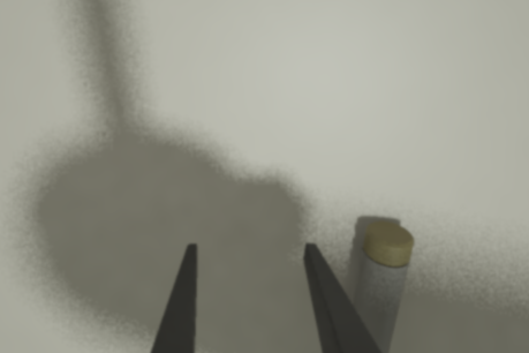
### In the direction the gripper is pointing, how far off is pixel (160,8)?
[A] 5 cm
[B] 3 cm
A

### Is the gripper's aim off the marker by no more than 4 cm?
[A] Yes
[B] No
B

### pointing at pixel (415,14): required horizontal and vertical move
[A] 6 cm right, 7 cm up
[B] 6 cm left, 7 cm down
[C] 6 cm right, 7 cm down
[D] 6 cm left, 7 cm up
A

